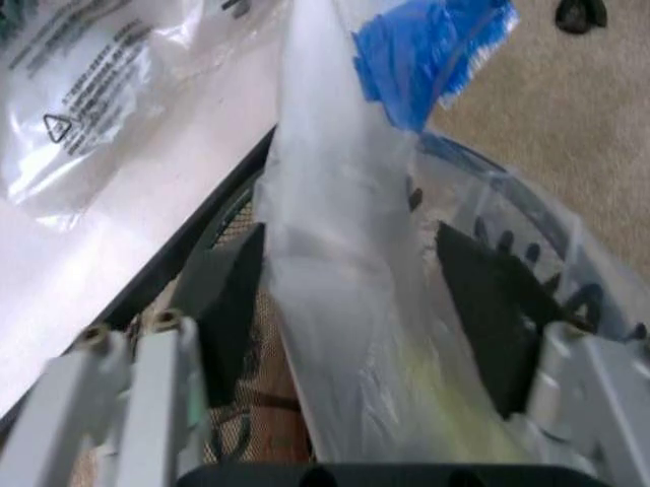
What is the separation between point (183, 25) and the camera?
0.954ft

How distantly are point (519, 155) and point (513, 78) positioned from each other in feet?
0.324

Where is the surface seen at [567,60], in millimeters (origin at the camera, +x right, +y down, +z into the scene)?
(340, -198, 462)

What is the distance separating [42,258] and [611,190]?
0.658 m

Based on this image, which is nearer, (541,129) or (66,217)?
(66,217)

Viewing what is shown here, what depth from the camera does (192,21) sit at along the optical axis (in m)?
0.291

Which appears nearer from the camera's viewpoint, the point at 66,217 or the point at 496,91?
the point at 66,217

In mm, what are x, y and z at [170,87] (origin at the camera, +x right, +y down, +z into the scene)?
(-156, -121, 331)

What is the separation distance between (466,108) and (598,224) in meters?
0.197

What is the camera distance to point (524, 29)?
0.493 metres

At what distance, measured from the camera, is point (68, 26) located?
25.6cm

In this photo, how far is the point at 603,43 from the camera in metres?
0.457

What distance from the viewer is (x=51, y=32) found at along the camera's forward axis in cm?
25.1

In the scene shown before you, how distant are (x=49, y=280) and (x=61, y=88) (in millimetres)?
193

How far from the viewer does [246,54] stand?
39.0 centimetres

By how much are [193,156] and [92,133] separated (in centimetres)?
13.6

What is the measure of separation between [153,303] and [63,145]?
0.808 ft

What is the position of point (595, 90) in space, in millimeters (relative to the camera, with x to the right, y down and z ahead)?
(361, -157, 439)

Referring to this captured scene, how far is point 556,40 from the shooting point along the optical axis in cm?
47.5

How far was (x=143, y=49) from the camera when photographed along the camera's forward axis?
295 millimetres
